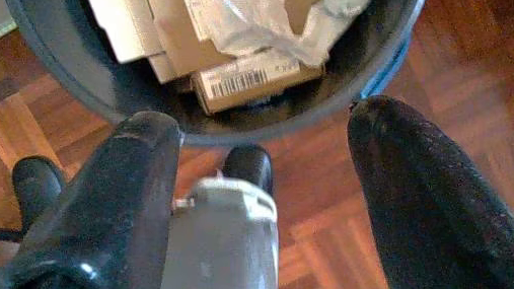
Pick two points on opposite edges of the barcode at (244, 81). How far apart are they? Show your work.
Physical size ≈ 4.6 cm
Edge pixels: (212, 92), (266, 74)
Size in the image = sqrt((266 - 212)^2 + (92 - 74)^2) = 57 px
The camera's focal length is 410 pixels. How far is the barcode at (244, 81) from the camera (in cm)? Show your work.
Depth = focal length * physical size / size in the image = 410 * 4.6 / 57 = 33.1 cm
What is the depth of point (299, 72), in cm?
33.6
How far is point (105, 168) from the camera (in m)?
0.066
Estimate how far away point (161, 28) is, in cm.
33.0
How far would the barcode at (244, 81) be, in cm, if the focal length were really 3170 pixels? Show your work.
Depth = focal length * physical size / size in the image = 3170 * 4.6 / 57 = 255.8 cm
